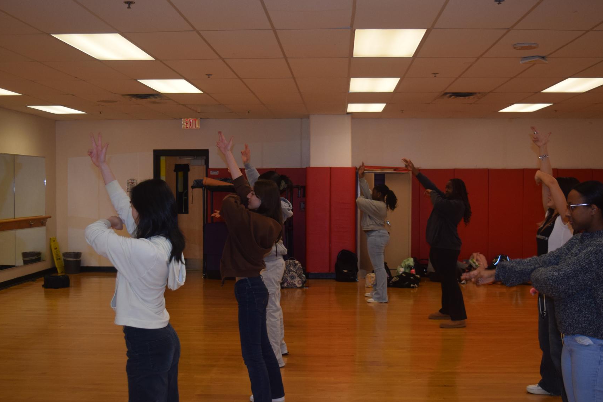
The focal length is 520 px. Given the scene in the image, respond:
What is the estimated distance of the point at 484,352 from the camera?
5.34 metres

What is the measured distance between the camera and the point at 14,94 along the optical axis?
8005 millimetres

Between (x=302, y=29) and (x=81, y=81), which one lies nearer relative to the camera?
(x=302, y=29)

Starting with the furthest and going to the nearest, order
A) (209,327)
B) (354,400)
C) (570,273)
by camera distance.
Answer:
1. (209,327)
2. (354,400)
3. (570,273)

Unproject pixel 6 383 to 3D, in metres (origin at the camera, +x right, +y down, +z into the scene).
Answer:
(-2.50, 1.54, 4.40)

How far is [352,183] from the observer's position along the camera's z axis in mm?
10129

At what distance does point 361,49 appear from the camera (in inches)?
220

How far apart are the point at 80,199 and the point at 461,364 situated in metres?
8.71

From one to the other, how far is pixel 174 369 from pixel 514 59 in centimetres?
505

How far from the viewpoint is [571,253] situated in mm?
2468

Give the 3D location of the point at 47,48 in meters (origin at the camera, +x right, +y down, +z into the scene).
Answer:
(-2.64, -1.59, 5.48)

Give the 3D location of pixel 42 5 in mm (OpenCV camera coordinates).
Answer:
(-2081, -1570, 4251)

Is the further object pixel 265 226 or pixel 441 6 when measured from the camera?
pixel 441 6

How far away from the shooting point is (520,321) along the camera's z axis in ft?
21.9

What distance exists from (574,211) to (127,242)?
2.05m

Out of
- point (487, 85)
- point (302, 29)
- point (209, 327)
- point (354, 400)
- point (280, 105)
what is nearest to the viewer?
point (354, 400)

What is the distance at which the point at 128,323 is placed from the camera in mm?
2414

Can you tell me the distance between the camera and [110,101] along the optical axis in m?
8.72

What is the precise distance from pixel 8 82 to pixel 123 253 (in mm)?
6014

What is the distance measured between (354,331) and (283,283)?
322cm

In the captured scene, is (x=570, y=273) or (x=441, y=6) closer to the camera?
(x=570, y=273)

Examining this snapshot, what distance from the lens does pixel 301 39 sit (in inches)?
203

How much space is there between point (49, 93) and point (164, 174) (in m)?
3.43
